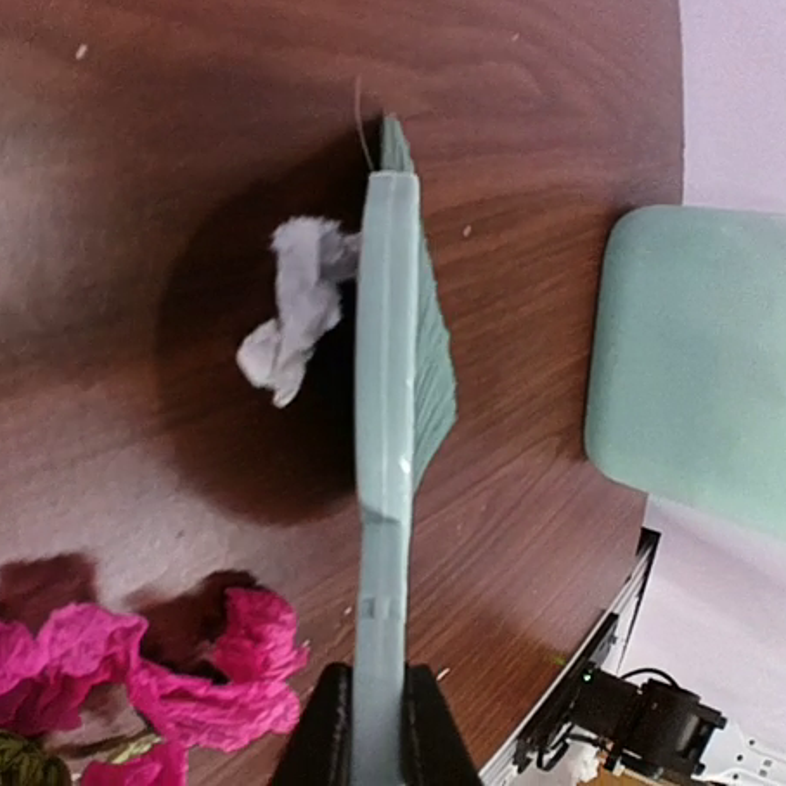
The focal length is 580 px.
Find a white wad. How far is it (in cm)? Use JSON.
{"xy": [295, 307], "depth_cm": 15.2}
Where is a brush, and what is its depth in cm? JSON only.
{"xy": [390, 405], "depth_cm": 9.7}
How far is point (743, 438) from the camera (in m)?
0.263
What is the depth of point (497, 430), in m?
0.262
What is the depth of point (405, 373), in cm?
9.8
